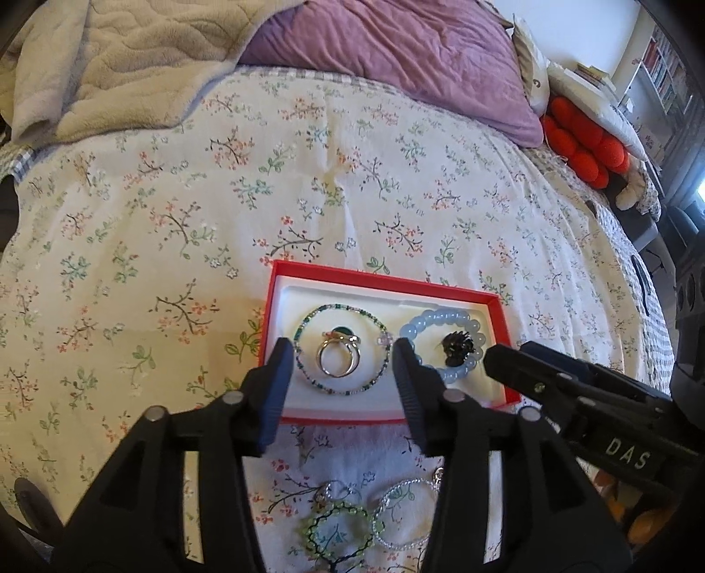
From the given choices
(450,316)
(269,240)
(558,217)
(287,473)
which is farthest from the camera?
(558,217)

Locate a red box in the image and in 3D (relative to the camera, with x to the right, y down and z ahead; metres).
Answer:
[380,282], at (0.026, 0.003, 0.180)

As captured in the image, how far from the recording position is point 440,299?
0.196 metres

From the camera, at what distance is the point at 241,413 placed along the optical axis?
2.79 inches

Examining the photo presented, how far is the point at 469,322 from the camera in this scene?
0.194m

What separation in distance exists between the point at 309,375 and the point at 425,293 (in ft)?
0.327

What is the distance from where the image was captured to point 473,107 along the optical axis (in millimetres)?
489

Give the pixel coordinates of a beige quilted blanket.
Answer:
(110, 57)

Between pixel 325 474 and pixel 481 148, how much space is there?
0.494m

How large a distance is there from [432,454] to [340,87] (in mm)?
454

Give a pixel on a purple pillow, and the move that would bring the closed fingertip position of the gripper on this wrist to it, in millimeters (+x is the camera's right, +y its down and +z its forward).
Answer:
(396, 52), offset (117, -505, 283)

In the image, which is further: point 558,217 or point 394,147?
point 558,217

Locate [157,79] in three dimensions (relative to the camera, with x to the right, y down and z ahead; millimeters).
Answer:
(-286, -309, 260)

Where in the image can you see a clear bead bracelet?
(405, 515)

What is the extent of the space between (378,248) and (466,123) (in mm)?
416

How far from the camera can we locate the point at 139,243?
0.196 meters

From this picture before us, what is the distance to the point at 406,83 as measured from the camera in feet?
1.479

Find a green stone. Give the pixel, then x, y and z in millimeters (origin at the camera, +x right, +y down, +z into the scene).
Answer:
(338, 359), at (-1, 49, 158)

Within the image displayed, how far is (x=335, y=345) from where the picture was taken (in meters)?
0.161

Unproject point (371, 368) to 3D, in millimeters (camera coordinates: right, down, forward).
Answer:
(19, 56, 161)

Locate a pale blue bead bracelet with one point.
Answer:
(440, 319)

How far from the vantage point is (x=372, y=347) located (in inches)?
6.64

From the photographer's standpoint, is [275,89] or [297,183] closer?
[297,183]
